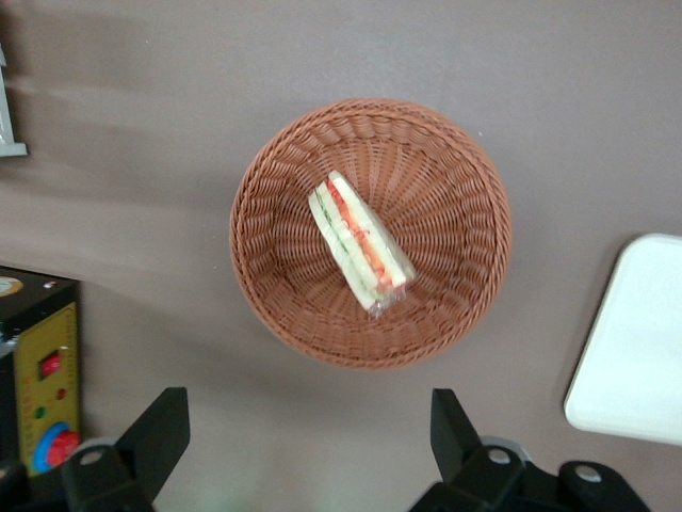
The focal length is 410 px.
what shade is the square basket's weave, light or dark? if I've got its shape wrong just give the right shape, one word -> Round
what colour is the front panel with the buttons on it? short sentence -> The panel is yellow.
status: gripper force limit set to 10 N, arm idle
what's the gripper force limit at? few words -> 10 N
left or right for the sandwich at 360,241
Return JSON. -> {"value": "right"}
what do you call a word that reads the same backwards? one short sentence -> It's called a palindrome.
Approach-axis distance from fingertips to the basket at 469,224, please. Report lengths in cm. Return JSON. -> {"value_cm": 30.6}
how much further does the gripper need to advance to be level with the sandwich at 360,241
Report lengths in cm. Return JSON. -> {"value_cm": 23.3}
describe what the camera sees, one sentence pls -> A wrapped sandwich sits in a round woven basket on a grey surface, with a white object to the right, a black and yellow control box to the left and black gripper fingers at the bottom.
